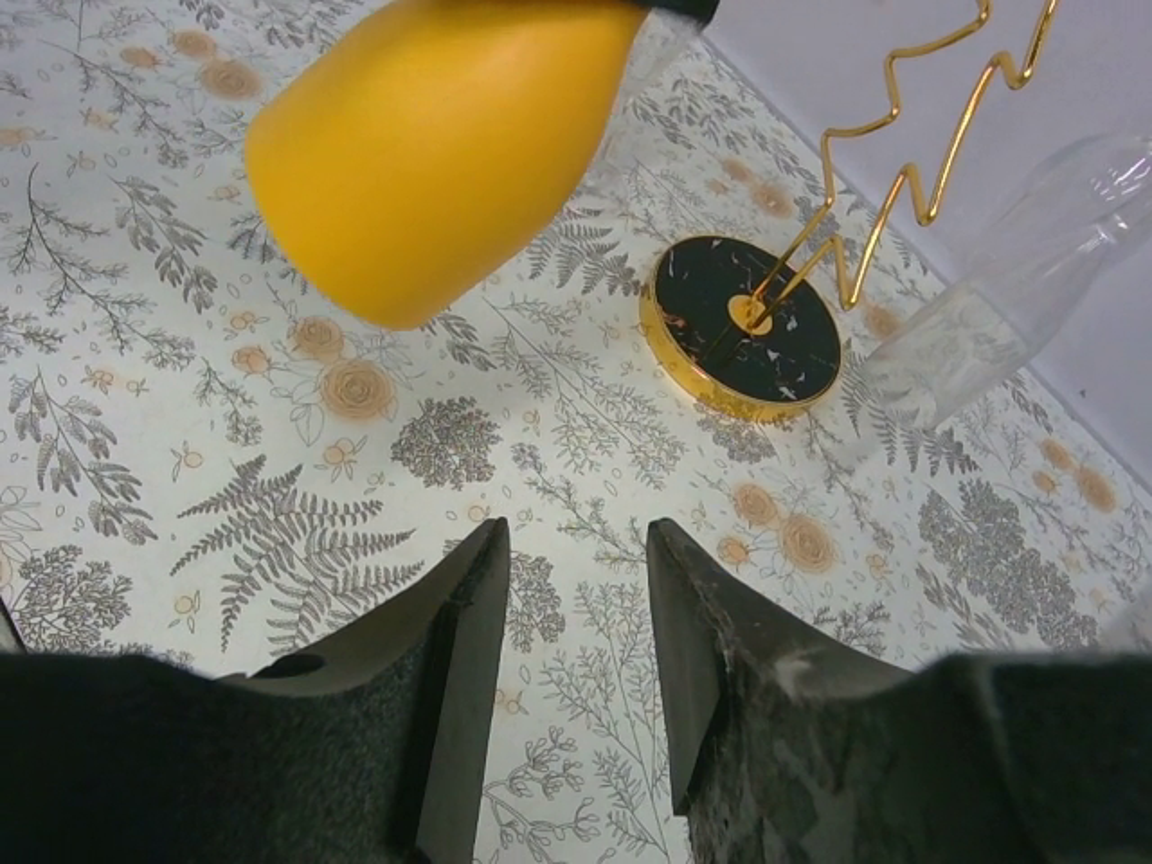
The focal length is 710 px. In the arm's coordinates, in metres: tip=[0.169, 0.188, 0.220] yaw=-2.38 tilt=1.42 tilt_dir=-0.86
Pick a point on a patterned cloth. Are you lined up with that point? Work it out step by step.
Patterned cloth: pixel (242, 463)
Where the gripper would land, going straight down: (439, 706)
Error right in the picture ~ -0.111 m
Error up in the picture ~ 0.110 m
Picture right, in the arm's axes = (cos(yaw), sin(yaw)) = (cos(-2.38), sin(-2.38)) = (-0.724, -0.690)
Picture up, in the arm's axes = (-sin(yaw), cos(yaw)) = (0.690, -0.724)
Move = error right * picture right + error up * picture up = -0.111 * (-0.724, -0.690) + 0.110 * (0.690, -0.724) = (0.156, -0.003) m
Target = tip + move = (0.169, 0.188) + (0.156, -0.003) = (0.325, 0.185) m
Distance to move = sqrt(0.156**2 + (-0.003)**2) = 0.156 m
Lined up (within 0.02 m)? 0.156 >= 0.02, so no
